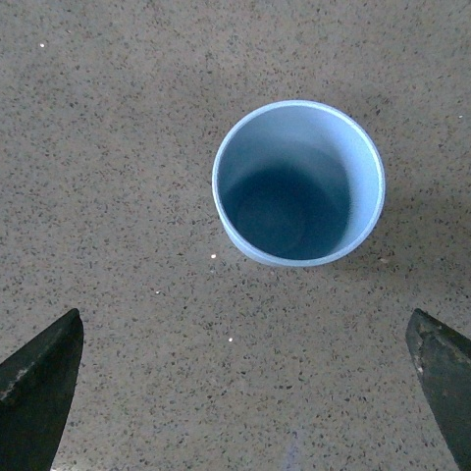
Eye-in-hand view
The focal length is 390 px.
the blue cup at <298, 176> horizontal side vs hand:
right
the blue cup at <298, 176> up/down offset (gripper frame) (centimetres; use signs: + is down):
2
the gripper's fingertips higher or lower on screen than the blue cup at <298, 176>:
lower
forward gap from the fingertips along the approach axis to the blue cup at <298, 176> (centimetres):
16
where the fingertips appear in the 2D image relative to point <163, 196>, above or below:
below
